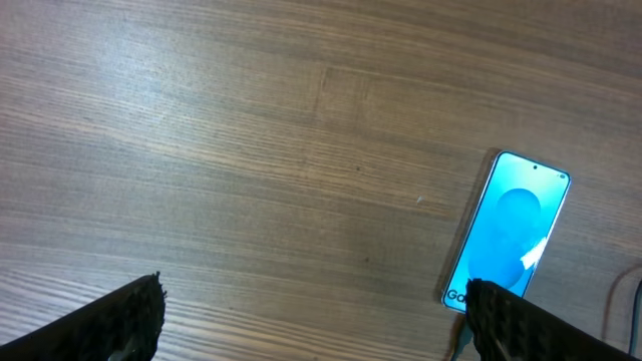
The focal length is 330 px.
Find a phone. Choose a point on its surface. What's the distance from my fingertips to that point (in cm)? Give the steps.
Where the fingertips would meet: pixel (318, 296), depth ~ 9.5 cm
Phone: pixel (527, 186), depth ~ 27.9 cm
Ahead = object depth - fingertip depth = 27.9 - 9.5 = 18.4 cm
Right of the fingertips ~ 17.9 cm
Down from the fingertips ~ -3.0 cm
Total distance = sqrt(ahead**2 + right**2 + down**2) = sqrt(18.4**2 + 17.9**2 + (-3.0)**2) = 25.8 cm
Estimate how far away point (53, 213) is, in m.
0.27
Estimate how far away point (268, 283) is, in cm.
28.3
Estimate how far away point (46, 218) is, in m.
0.27
